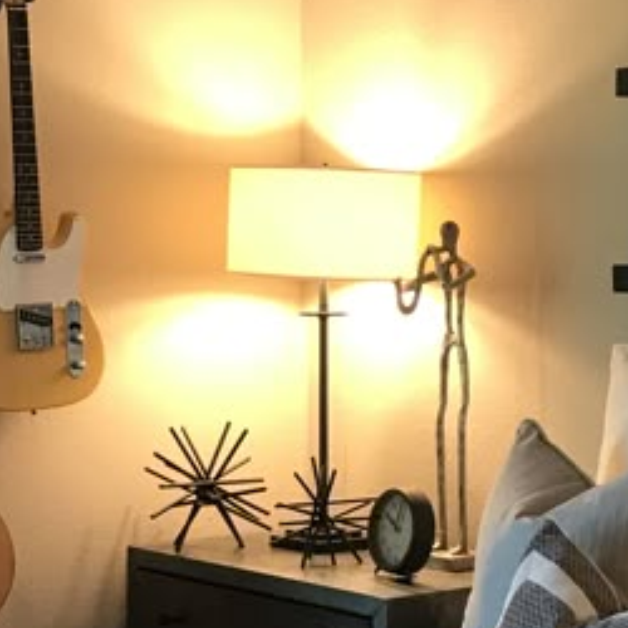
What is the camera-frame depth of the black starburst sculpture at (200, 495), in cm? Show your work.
Edges: (180, 426), (180, 553)
True span parallel to the image plane ≈ 25.6 cm
Span in pixels = 553 - 426 = 127 px
Focal length ≈ 2110 px
Distance = focal length · true span / span in pixels = 2110 · 25.6 / 127 = 425.3 cm
